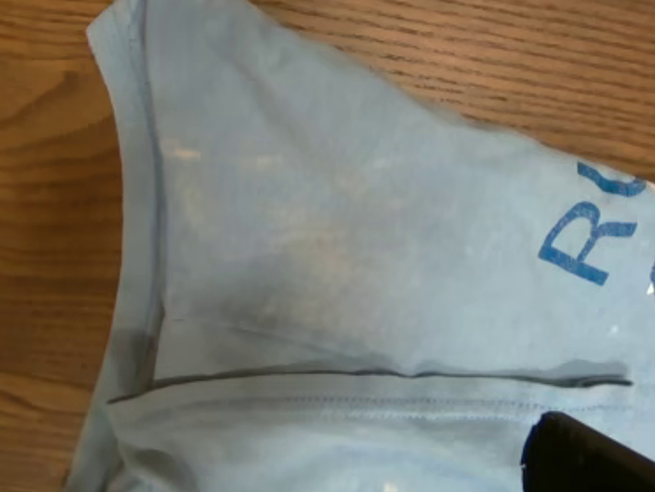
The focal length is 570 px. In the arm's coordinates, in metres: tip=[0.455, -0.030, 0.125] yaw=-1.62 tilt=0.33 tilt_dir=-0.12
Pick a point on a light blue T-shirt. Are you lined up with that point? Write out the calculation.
Light blue T-shirt: pixel (407, 281)
Where the gripper would land: (250, 274)
Gap right in the image ~ 0.059 m
Gap up in the image ~ 0.000 m
Image right, in the arm's axes = (cos(yaw), sin(yaw)) = (cos(-1.62), sin(-1.62)) = (-0.049, -0.999)
Image up, in the arm's axes = (-sin(yaw), cos(yaw)) = (0.999, -0.049)
Move = gap right * image right + gap up * image up = 0.059 * (-0.049, -0.999) + 0.000 * (0.999, -0.049) = (-0.003, -0.059) m
New position = tip + move = (0.455, -0.030) + (-0.003, -0.059) = (0.452, -0.089) m
Length of the move = sqrt((-0.003)**2 + (-0.059)**2) = 0.059 m
Lined up (within 0.02 m)? 0.059 >= 0.02, so no
